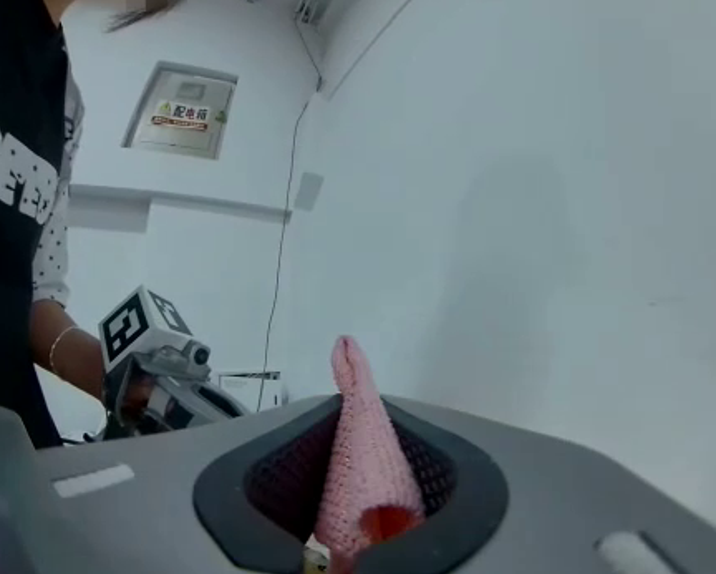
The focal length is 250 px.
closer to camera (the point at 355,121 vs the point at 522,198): the point at 522,198
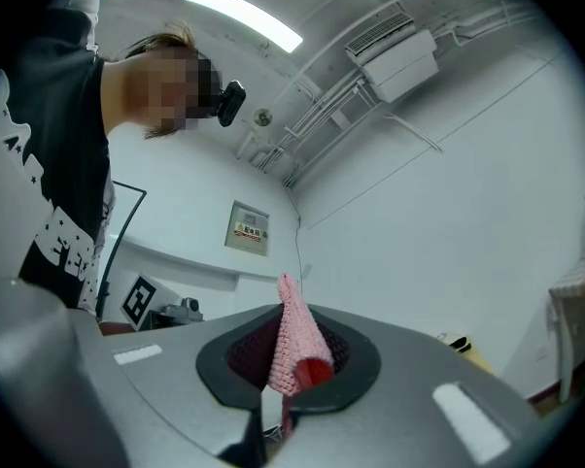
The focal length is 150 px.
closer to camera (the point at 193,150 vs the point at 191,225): the point at 191,225
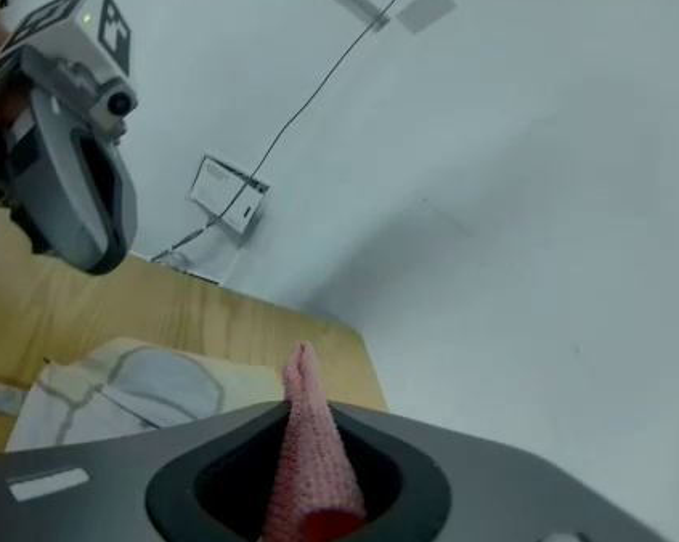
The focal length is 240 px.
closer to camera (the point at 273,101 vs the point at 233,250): the point at 273,101
